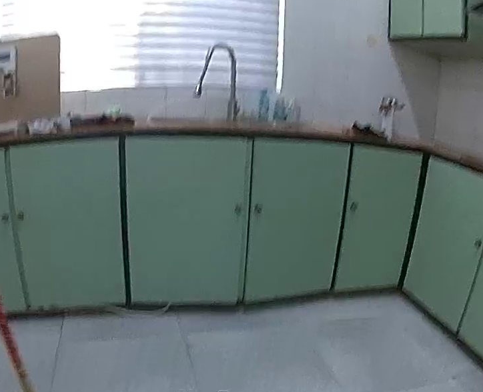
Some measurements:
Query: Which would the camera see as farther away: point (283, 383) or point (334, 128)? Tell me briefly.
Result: Of point (283, 383) and point (334, 128), the one sitting further away is point (334, 128).
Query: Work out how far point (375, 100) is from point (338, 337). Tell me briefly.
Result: As the crow flies, point (375, 100) to point (338, 337) is 1.43 metres.
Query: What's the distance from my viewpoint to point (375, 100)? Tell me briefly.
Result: From the lens, point (375, 100) is about 2.33 metres away.
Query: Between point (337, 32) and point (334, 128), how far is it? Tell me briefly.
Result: A string stretched from point (334, 128) to point (337, 32) would measure 0.64 metres.
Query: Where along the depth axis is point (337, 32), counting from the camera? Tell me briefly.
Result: The camera sees point (337, 32) at a depth of 2.17 metres.
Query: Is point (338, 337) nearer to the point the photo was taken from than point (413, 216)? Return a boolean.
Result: True
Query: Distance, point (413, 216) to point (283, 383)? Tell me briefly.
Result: Point (283, 383) lies at a distance from point (413, 216) of about 1.11 metres.
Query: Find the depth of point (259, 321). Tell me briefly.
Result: The distance between the lens and point (259, 321) is 1.68 metres.
